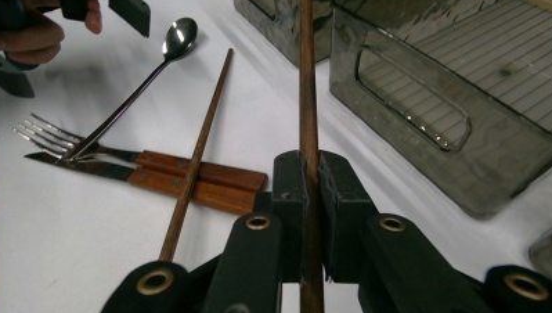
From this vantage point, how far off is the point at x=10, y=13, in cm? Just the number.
22.2
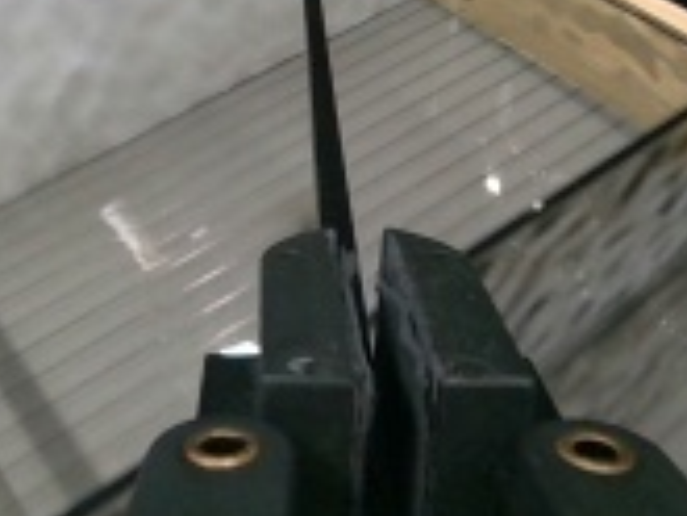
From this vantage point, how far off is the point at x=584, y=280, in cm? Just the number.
22.9
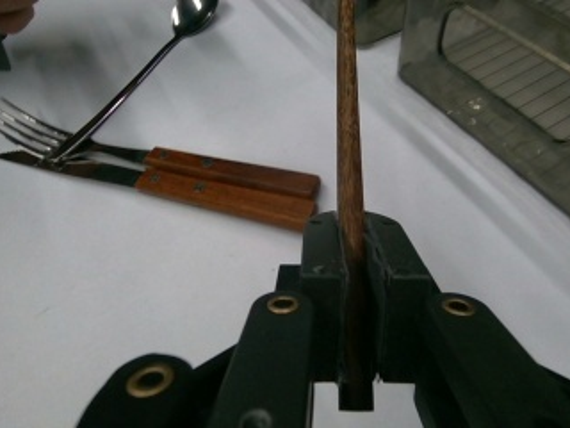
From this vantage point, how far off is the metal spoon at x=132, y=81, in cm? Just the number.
27.3
